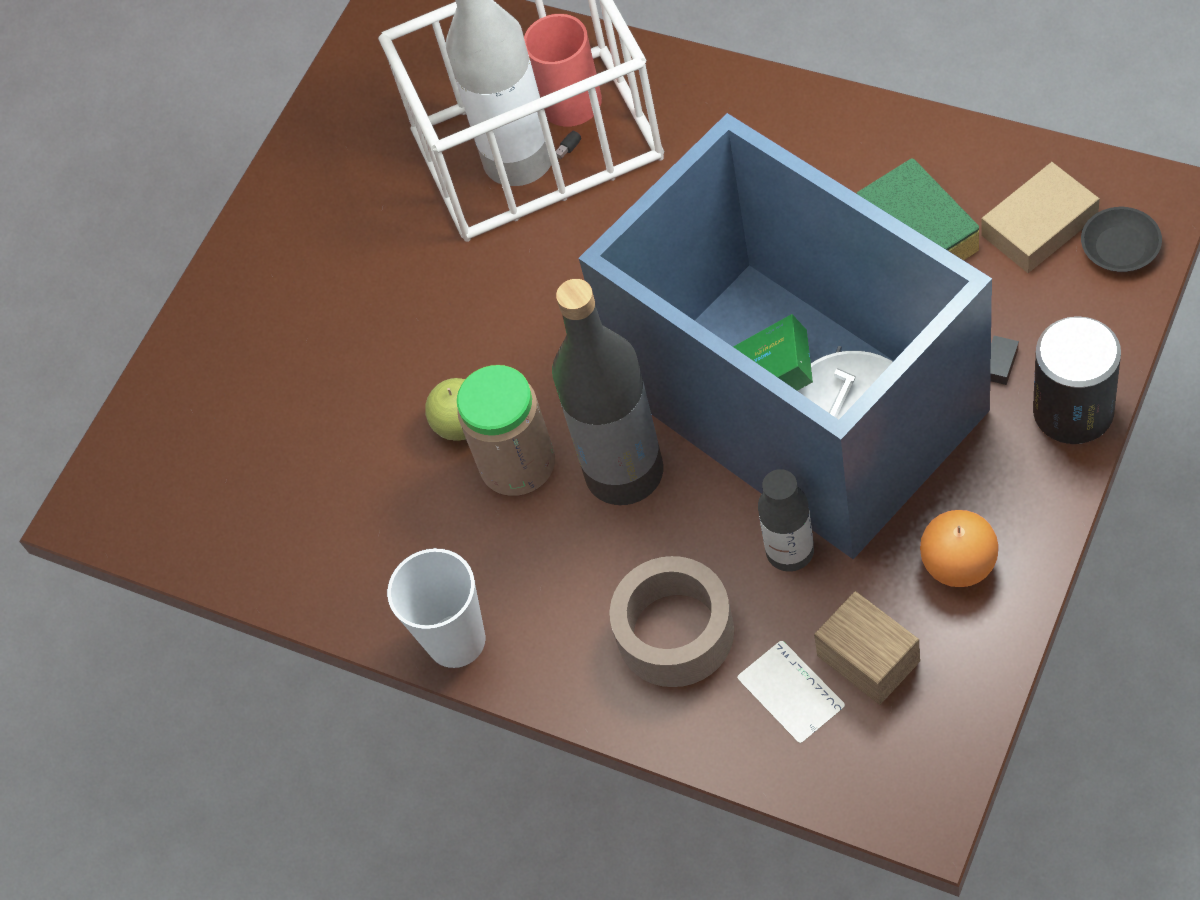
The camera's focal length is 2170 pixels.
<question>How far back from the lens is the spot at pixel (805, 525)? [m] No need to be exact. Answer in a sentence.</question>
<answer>It's 1.9 metres away.</answer>
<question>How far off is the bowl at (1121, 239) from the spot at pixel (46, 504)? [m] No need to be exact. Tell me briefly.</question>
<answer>Around 1.1 metres.</answer>
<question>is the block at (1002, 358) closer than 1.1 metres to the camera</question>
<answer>no</answer>
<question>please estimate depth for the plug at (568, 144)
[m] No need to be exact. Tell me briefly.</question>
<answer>Depth: 2.2 metres.</answer>
